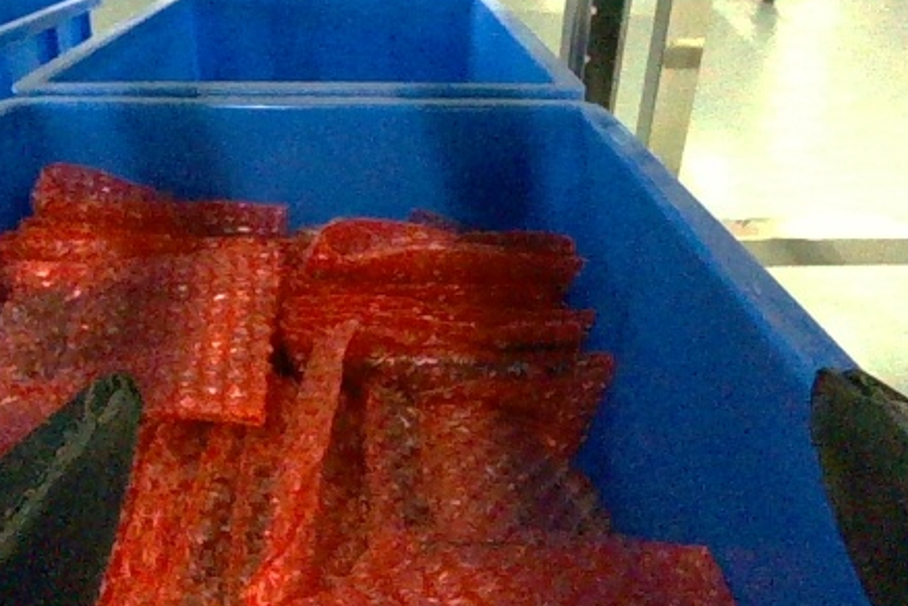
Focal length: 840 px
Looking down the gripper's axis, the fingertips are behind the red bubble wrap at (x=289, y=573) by 8.6cm.
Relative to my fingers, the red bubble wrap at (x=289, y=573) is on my left.
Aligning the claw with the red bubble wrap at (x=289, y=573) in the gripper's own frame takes 4.2cm to the left and 14.6cm down.
